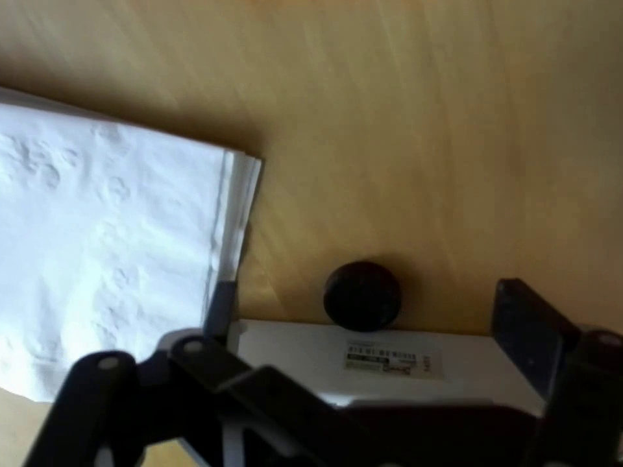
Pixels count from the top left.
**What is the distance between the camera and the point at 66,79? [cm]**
16.7 cm.

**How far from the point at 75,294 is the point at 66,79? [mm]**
96 mm.

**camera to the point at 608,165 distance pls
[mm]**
160 mm.

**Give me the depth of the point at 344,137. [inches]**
6.5 in.

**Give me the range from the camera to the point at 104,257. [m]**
0.198 m.

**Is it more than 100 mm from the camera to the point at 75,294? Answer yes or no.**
Yes.

